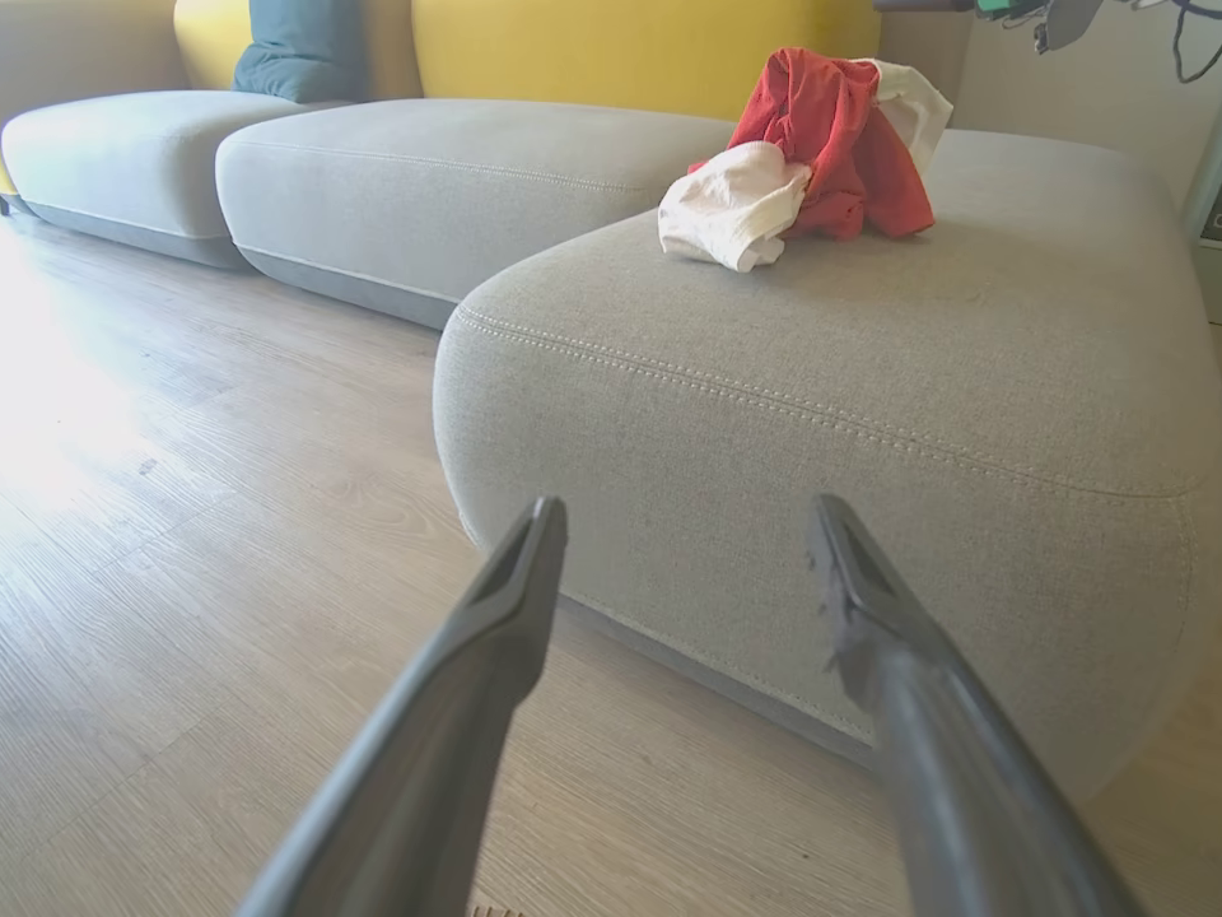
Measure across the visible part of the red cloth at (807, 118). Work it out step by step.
Real span ≈ 14.4 cm
Edge pixels: (780, 49), (854, 237)
Apparent span = √((854 − 780)² + (237 − 49)²) = 202 px
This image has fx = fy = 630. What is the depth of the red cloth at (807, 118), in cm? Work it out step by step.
Distance from the camera = focal length × real span / apparent span = 630 × 14.4 / 202 = 44.9 cm
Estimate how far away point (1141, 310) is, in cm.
42.2
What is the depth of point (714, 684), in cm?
52.2
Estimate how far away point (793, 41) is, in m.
1.121
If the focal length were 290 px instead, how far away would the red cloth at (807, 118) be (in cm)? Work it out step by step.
Distance from the camera = focal length × real span / apparent span = 290 × 14.4 / 202 = 20.7 cm
